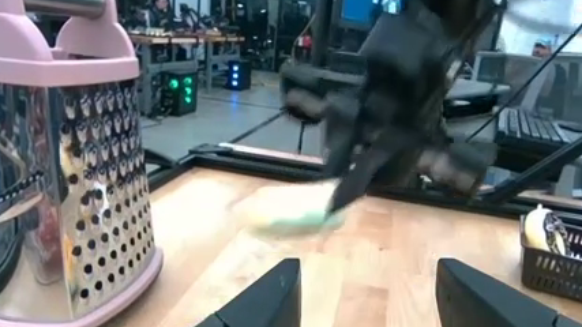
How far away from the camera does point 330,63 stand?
1207mm

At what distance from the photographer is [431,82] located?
329 millimetres

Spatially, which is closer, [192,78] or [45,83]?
[45,83]

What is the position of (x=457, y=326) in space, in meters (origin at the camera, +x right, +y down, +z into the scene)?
(0.035, 0.034, 0.088)

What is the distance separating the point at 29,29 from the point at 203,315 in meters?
0.248

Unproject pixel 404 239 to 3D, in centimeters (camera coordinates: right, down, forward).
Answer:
(15.0, 10.0, 56.7)

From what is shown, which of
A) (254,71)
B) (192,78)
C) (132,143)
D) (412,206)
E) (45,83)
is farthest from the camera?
(254,71)

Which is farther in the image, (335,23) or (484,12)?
(335,23)

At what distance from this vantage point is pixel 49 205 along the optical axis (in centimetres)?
30.6

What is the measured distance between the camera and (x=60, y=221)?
12.18 inches

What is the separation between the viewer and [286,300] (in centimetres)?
8.2

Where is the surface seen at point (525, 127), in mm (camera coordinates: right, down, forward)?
(501, -78, 910)

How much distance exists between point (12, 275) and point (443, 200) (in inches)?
22.80

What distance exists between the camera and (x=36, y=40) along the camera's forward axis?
284mm

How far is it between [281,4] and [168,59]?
143.3 centimetres

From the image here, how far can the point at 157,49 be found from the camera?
474.3 centimetres

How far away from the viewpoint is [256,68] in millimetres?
5432

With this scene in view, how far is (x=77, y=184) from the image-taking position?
31.4cm

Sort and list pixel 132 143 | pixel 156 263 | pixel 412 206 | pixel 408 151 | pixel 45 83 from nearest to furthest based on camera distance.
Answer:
1. pixel 45 83
2. pixel 408 151
3. pixel 132 143
4. pixel 156 263
5. pixel 412 206

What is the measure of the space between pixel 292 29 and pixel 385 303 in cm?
513.7

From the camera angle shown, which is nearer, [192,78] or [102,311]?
[102,311]

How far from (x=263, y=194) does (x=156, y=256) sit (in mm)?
275

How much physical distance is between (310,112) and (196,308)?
7.91 inches
